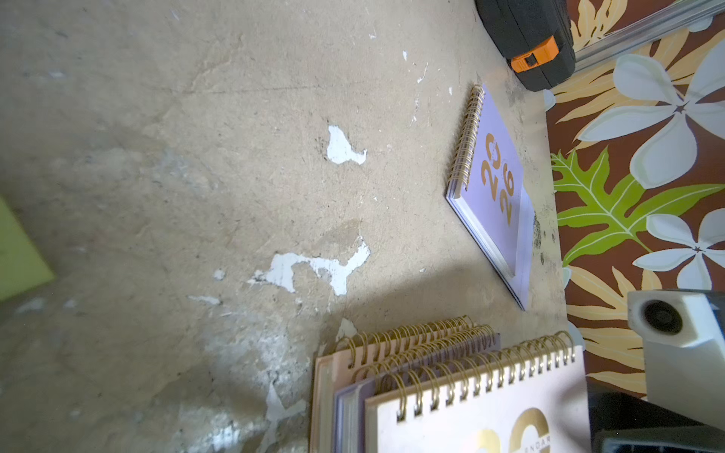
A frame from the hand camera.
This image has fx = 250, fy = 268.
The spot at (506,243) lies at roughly 261 mm from the camera.
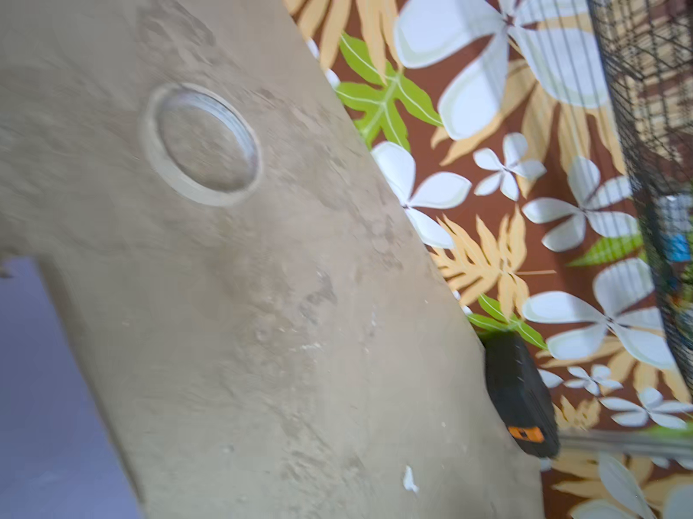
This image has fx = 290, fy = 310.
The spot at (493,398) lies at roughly 549 mm from the camera.
